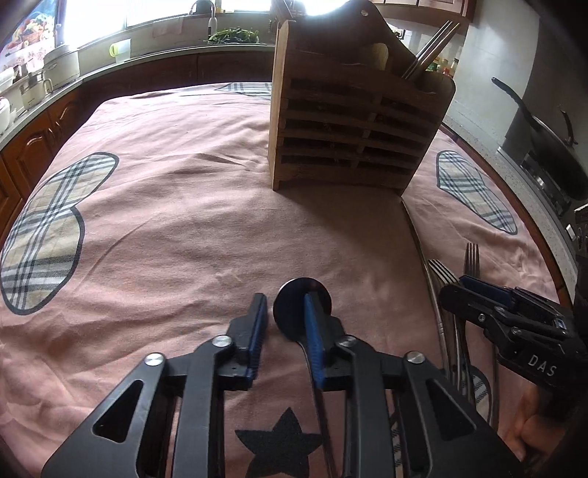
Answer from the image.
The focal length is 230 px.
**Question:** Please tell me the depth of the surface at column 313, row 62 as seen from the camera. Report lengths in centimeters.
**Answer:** 10.8 cm

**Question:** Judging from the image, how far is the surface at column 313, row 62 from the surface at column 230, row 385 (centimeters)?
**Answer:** 17.1 cm

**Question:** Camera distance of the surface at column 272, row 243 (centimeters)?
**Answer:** 15.2 cm

